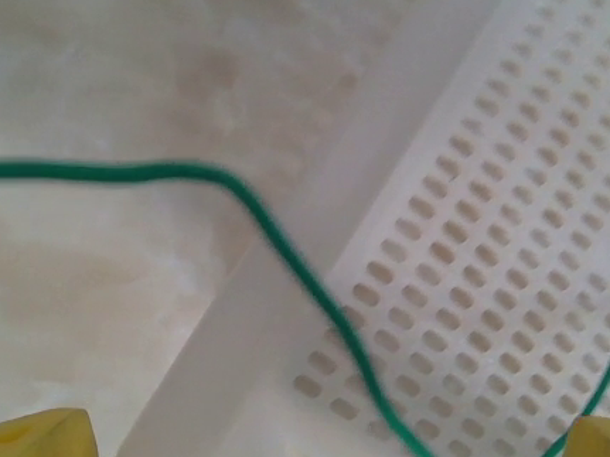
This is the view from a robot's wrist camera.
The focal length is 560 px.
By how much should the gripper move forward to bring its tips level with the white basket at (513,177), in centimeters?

The white basket at (513,177): 13.4 cm.

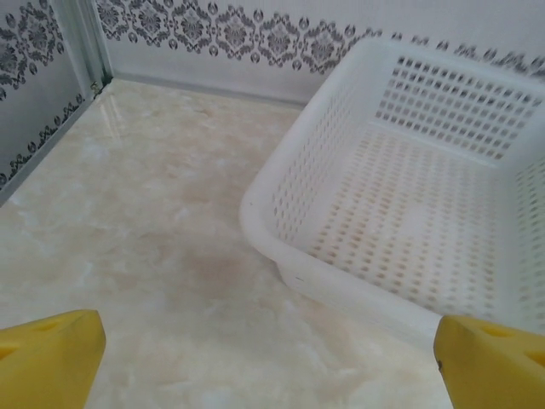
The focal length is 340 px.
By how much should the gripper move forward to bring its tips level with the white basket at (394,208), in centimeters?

The white basket at (394,208): 25.5 cm.

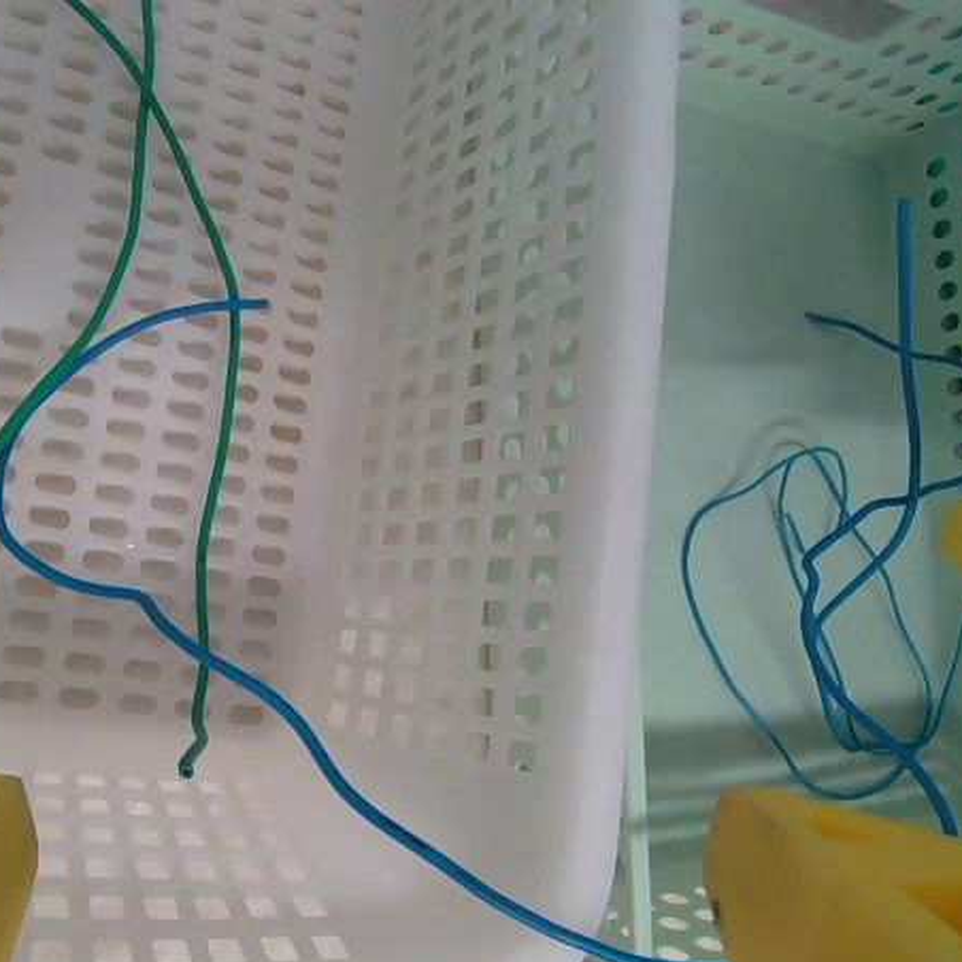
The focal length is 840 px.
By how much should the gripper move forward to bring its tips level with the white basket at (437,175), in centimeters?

The white basket at (437,175): 19.9 cm.

